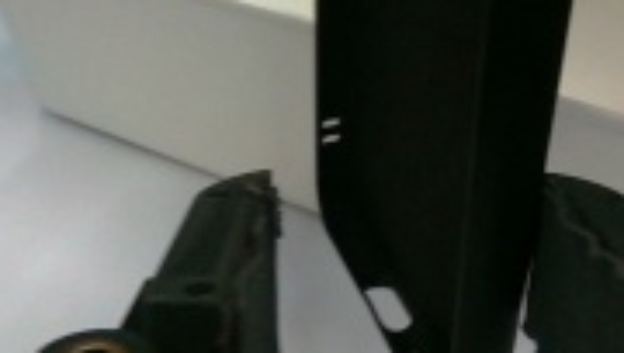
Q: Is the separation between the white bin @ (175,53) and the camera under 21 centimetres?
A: No.
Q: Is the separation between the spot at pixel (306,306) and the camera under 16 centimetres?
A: No.
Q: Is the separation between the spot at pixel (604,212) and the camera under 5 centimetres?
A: No.
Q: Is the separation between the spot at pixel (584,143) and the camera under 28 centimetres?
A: Yes.
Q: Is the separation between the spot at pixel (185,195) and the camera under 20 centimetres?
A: No.
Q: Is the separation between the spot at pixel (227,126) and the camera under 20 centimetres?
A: No.
